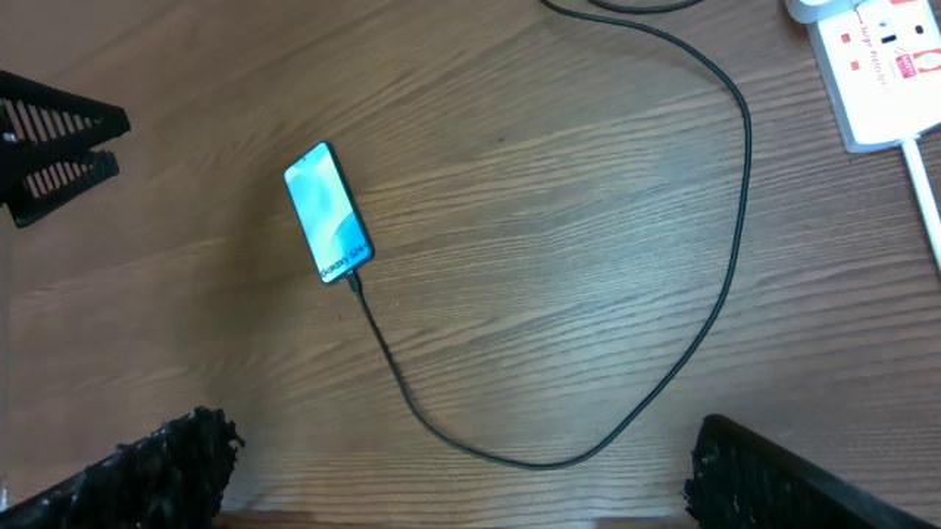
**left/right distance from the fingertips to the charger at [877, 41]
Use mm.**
right by 290 mm

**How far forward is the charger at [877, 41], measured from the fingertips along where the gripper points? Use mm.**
301 mm

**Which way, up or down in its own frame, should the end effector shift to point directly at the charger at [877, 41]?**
up

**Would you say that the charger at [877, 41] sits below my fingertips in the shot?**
no

